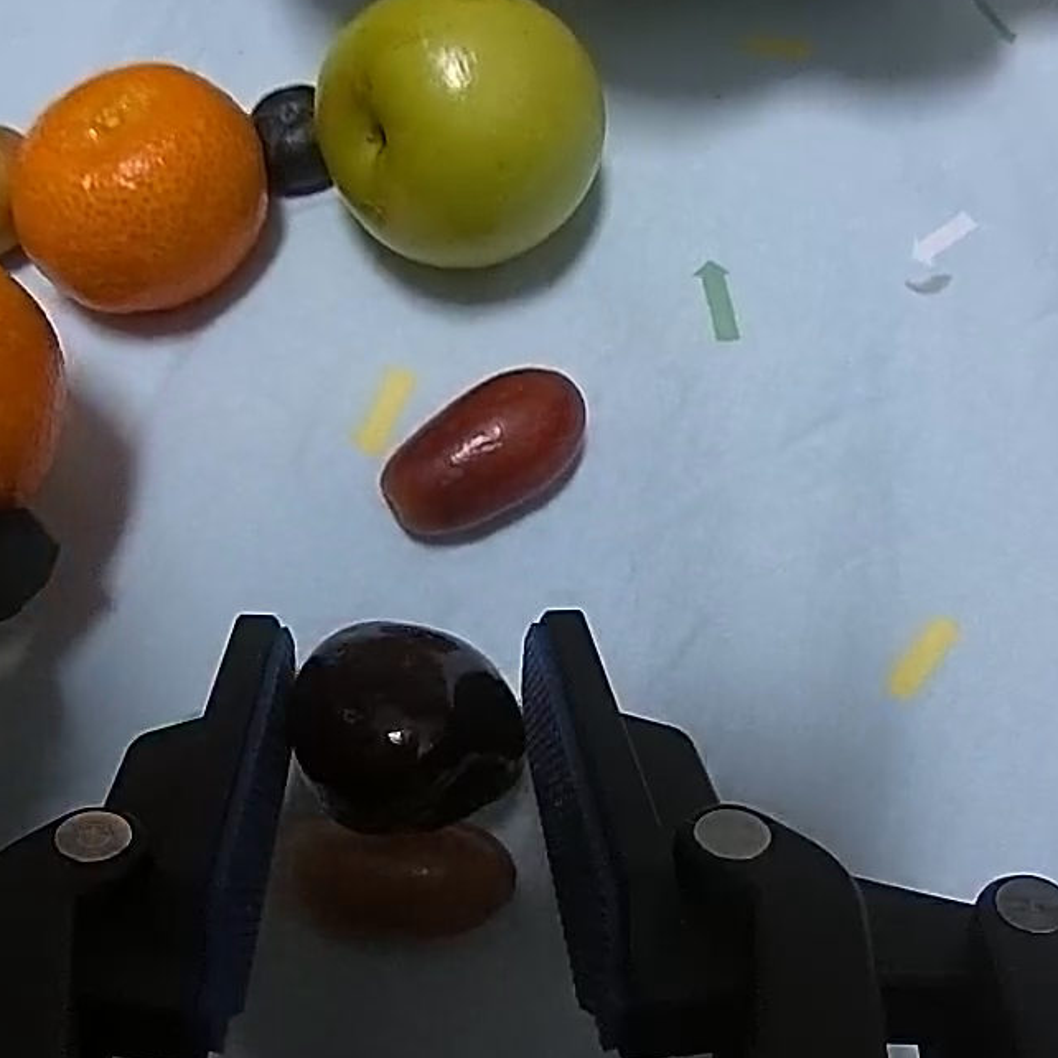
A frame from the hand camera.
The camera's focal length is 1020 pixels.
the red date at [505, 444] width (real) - 1.9 cm.
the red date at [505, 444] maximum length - 3.4 cm.
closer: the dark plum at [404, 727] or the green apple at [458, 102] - The dark plum.
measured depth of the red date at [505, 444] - 14.9 cm.
